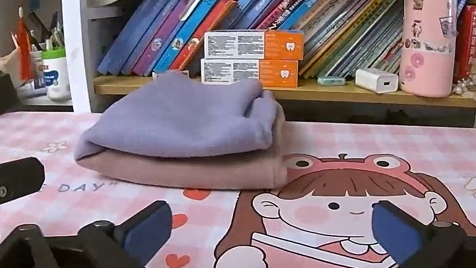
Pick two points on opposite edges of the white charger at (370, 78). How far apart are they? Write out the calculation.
Actual size ≈ 6.6 cm
Edges: (355, 74), (398, 87)
Size in pixels = √((398 - 355)² + (87 - 74)²) = 45 px
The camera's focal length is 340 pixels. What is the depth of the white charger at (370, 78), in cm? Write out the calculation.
Depth = focal length · actual size / size in pixels = 340 · 6.6 / 45 = 49.9 cm
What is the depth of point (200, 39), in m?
0.543
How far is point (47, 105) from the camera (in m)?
0.597
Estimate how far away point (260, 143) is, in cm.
27.4
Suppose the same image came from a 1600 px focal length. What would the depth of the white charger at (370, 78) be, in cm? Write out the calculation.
Depth = focal length · actual size / size in pixels = 1600 · 6.6 / 45 = 234.7 cm
